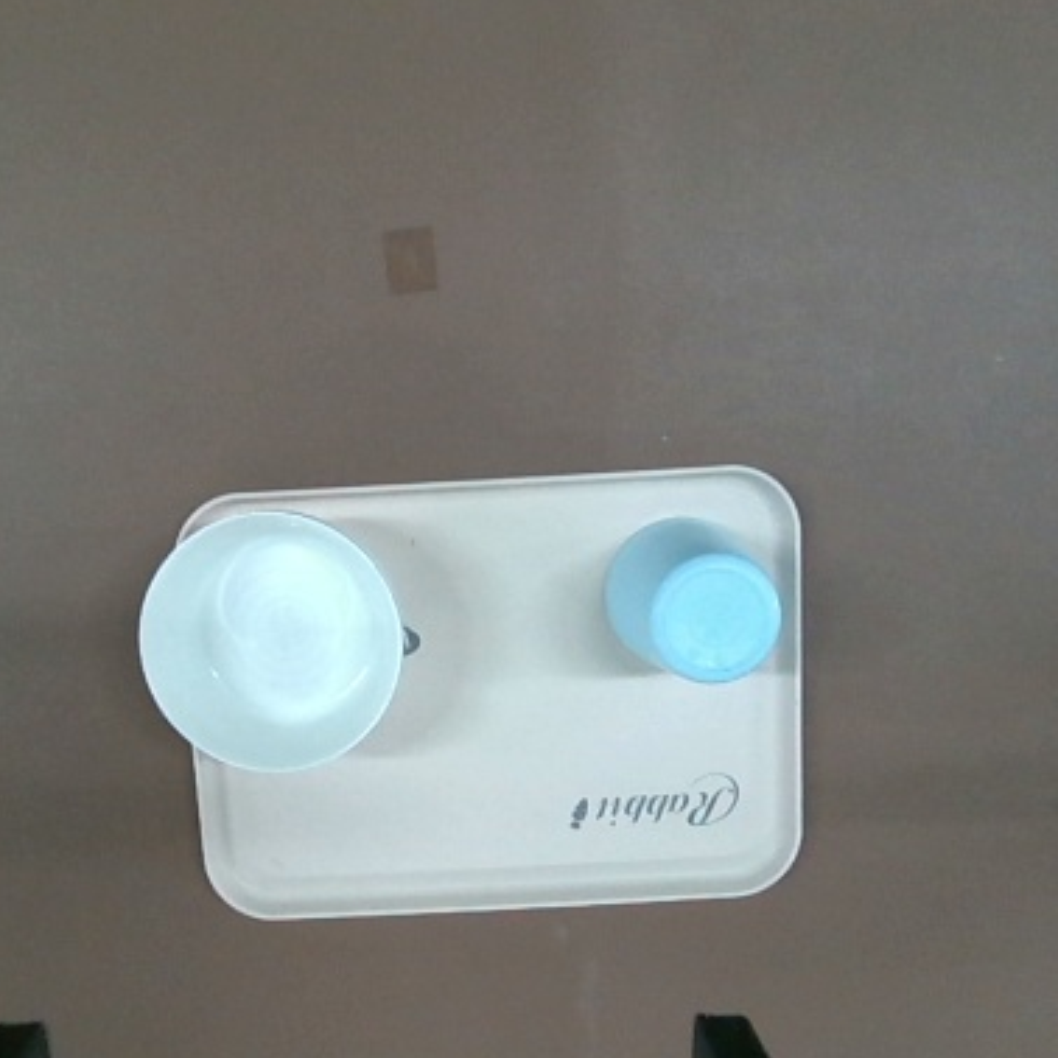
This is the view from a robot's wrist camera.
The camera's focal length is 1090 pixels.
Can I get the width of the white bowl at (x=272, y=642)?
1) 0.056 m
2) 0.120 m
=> 2
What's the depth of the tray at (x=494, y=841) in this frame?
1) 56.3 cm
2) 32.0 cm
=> 1
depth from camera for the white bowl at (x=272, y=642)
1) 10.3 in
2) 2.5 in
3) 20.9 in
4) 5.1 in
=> 3
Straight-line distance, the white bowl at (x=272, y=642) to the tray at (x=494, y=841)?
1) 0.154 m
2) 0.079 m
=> 1
